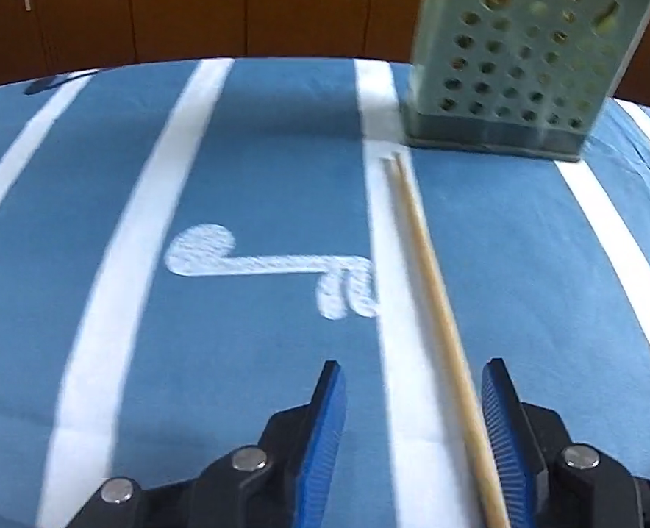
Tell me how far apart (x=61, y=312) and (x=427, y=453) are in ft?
0.558

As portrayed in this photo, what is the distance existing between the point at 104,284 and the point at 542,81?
266 mm

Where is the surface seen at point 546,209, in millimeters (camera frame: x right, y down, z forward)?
(128, -32, 240)

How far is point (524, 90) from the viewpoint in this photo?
0.240 metres

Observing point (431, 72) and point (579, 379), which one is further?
point (431, 72)

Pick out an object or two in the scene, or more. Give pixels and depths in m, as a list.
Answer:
- blue tablecloth (50,299): 0.189 m
- pale green perforated holder (528,79): 0.233 m

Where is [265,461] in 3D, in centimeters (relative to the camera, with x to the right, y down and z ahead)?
(-1.2, 3.7, 7.9)

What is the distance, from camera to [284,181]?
24.8cm

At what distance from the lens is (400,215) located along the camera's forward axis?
0.232 m

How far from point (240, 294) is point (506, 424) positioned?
0.135m

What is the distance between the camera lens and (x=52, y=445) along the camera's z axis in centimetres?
14.4

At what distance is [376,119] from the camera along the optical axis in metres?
0.295

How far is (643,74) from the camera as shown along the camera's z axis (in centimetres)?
128.4

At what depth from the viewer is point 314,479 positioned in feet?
0.268

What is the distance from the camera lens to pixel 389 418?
0.158 m

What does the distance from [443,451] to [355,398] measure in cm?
3.8

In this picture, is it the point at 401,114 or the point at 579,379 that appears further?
the point at 401,114

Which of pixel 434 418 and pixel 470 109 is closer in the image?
pixel 434 418
